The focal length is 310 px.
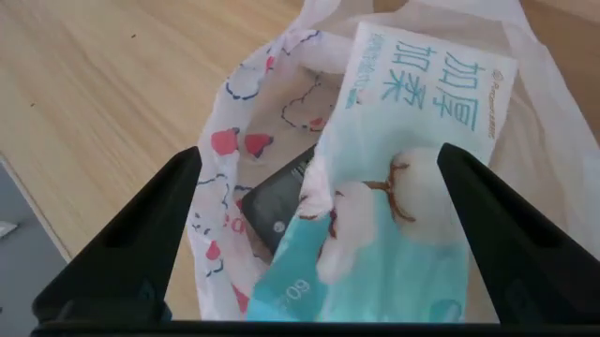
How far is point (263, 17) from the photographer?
42.6 centimetres

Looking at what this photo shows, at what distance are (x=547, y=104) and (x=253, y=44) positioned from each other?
32.1 cm

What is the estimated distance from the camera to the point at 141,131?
1.119ft

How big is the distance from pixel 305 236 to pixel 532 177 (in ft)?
0.56

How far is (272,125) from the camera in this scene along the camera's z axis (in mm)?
271

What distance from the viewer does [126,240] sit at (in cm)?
8.0

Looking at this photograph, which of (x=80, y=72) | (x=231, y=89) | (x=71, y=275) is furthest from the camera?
(x=80, y=72)

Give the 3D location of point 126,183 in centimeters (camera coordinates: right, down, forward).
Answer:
(-17.2, 1.6, 31.0)

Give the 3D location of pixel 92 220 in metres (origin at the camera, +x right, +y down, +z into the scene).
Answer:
(-0.195, 0.051, 0.292)

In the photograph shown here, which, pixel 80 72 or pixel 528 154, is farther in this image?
pixel 80 72

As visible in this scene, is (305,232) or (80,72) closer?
(305,232)

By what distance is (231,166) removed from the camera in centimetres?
20.6

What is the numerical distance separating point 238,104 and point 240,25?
25.8cm

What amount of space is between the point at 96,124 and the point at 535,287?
40.9 centimetres

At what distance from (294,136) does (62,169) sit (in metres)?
0.25

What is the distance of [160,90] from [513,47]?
0.35 meters

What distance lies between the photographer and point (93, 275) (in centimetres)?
6.8

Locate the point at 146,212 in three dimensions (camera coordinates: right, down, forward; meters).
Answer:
(-0.043, 0.013, 0.088)

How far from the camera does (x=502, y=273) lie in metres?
0.09

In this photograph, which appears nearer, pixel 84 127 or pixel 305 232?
pixel 305 232

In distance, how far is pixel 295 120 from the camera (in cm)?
28.9

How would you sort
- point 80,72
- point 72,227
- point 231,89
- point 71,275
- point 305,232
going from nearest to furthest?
point 71,275
point 305,232
point 231,89
point 72,227
point 80,72

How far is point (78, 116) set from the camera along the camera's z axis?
0.36 metres
